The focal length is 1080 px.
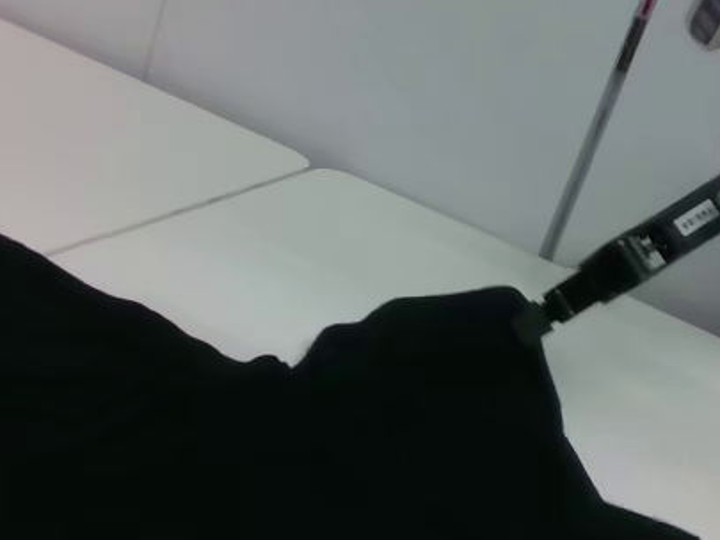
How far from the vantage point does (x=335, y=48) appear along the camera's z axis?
2.901 feet

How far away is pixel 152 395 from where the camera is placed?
468mm

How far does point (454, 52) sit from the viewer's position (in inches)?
33.44

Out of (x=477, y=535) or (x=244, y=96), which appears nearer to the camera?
(x=477, y=535)

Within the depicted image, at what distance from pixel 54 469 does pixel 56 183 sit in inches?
12.26

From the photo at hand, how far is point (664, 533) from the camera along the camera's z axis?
0.480m

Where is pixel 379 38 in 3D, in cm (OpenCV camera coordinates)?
(1.6, -18.8, 86.9)

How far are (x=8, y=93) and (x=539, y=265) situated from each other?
0.418m

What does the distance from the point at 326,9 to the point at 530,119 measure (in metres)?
0.191

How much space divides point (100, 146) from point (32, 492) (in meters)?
0.415

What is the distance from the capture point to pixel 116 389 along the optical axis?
1.529 ft

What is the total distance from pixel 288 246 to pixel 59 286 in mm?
198

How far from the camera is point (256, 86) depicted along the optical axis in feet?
3.014

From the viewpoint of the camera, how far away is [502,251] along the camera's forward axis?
2.761 ft

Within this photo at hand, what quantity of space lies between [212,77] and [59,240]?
1.179ft

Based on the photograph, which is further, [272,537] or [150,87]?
[150,87]

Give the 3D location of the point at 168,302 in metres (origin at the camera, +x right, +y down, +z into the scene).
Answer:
(-0.101, 0.017, 0.580)

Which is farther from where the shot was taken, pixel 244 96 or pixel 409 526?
pixel 244 96

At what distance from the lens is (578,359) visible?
687 mm

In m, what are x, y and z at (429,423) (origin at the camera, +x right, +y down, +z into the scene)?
(0.033, 0.072, 0.511)

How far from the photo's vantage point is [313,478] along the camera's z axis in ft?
1.459
